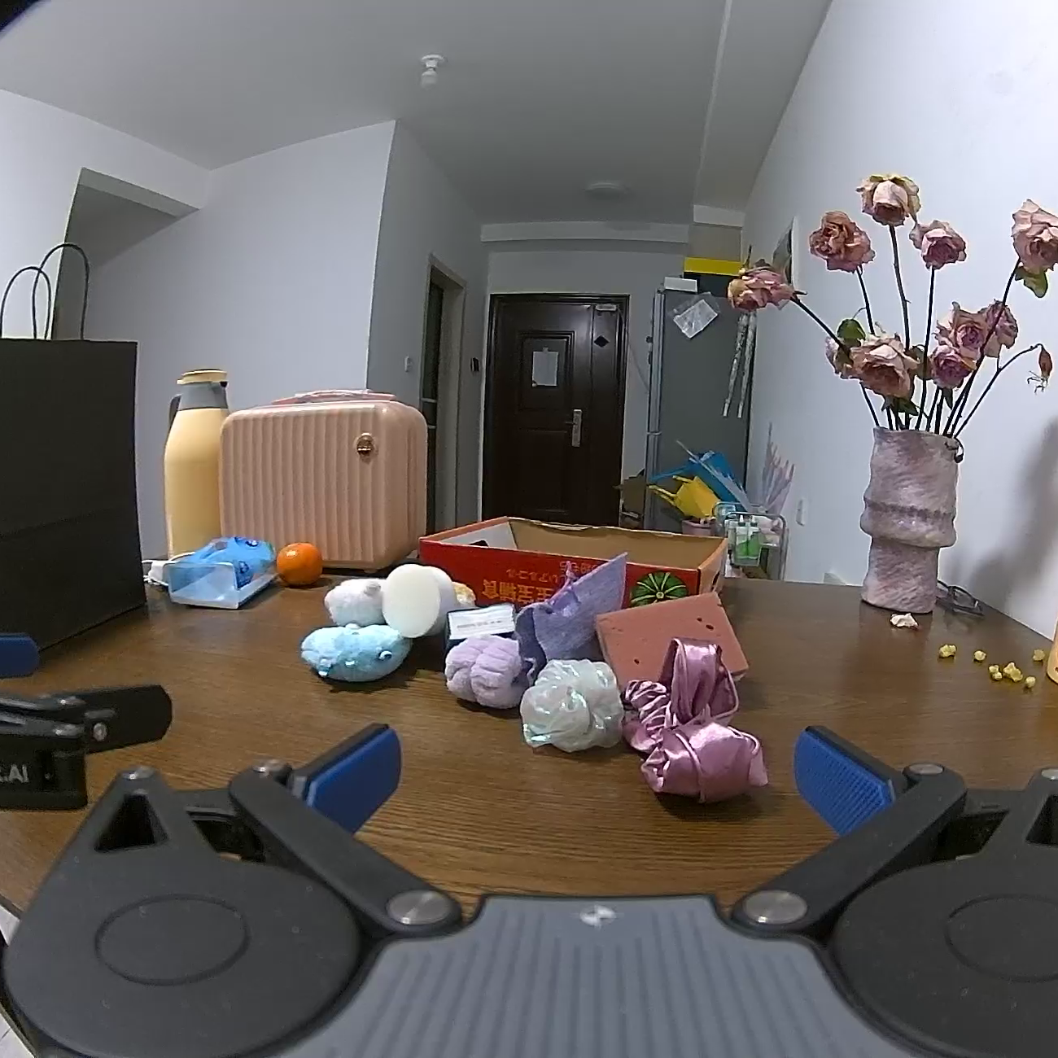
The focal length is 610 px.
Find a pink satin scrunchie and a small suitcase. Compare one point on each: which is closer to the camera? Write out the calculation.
Pink satin scrunchie: pixel (695, 754), depth ≈ 30.6 cm
Small suitcase: pixel (329, 472), depth ≈ 76.0 cm
Compare the depths: 30.6 < 76.0
Closer to the camera: pink satin scrunchie
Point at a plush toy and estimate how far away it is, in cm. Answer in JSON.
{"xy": [356, 652], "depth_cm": 44.3}
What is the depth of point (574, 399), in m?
4.951
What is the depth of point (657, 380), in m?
3.192
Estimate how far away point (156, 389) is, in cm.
283.3
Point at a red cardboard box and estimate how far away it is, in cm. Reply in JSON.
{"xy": [509, 560], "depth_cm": 65.4}
